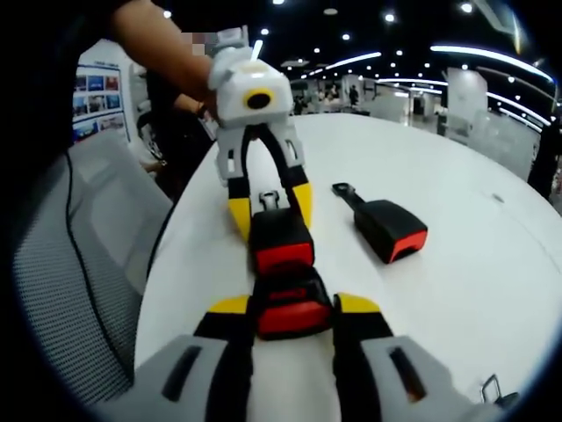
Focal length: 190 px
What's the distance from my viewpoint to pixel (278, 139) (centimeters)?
19.2
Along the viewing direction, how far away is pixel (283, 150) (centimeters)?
19.3
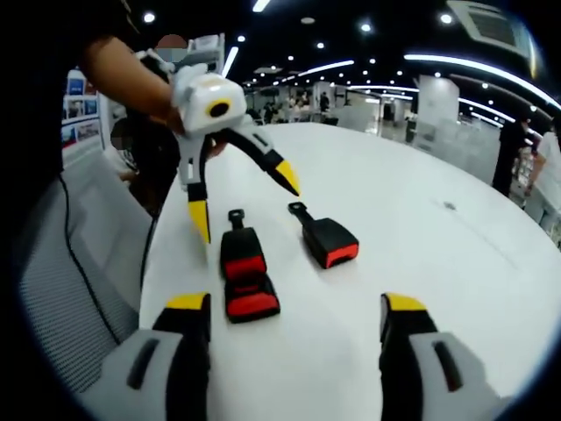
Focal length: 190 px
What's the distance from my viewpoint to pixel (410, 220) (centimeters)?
28.7
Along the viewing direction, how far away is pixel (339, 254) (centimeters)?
20.1
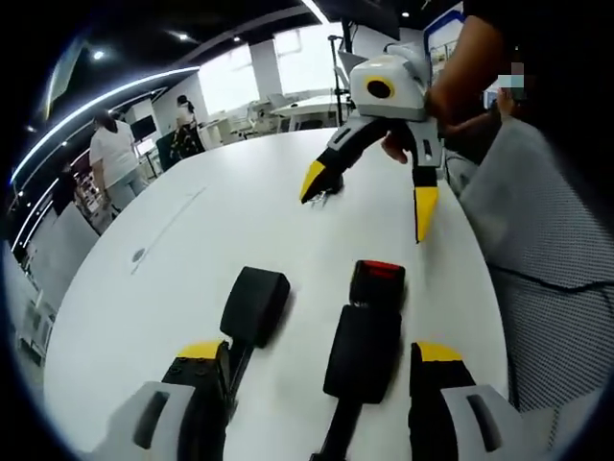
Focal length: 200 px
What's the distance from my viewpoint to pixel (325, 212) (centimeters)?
29.2
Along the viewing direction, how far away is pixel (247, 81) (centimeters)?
354.0
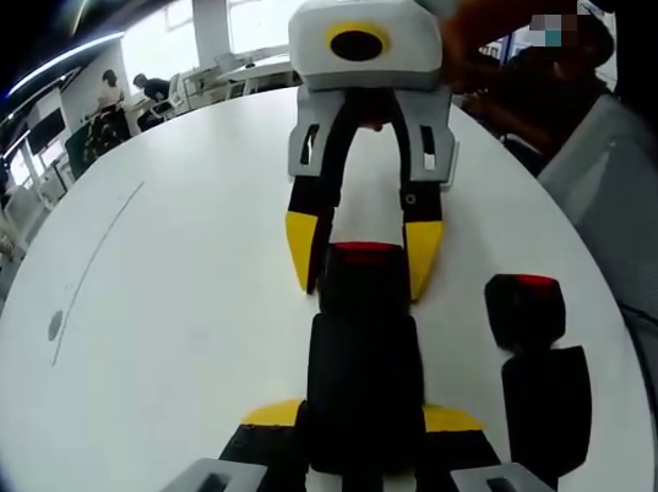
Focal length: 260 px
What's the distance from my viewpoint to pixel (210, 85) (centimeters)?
333.4
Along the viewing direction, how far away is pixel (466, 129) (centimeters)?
35.5
